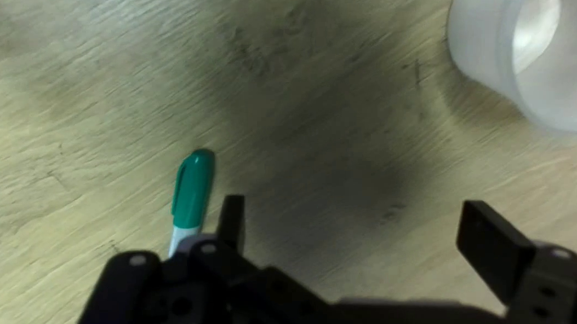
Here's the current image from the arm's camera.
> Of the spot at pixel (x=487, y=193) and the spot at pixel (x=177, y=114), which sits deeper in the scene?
The spot at pixel (x=487, y=193)
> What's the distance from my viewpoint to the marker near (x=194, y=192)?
258 mm
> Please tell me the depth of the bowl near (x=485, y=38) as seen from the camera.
229 mm
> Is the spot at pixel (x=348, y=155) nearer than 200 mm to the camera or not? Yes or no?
No
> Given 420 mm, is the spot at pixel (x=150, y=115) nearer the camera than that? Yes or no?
Yes
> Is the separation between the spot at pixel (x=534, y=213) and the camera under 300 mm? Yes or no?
No
